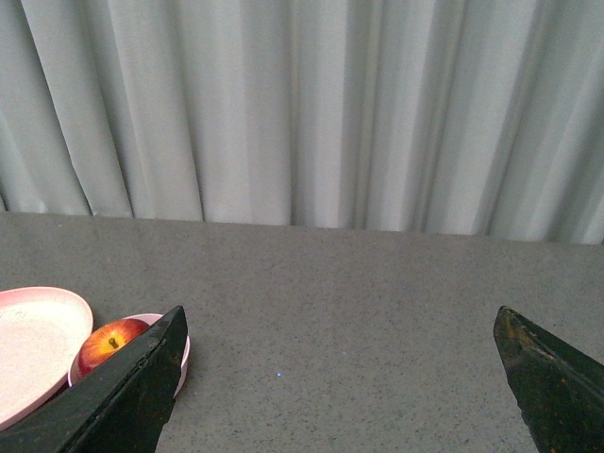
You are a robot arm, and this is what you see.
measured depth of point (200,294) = 21.9 inches
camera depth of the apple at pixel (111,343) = 14.5 inches
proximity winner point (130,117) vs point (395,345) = Point (395,345)
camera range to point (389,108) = 25.3 inches
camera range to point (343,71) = 23.3 inches
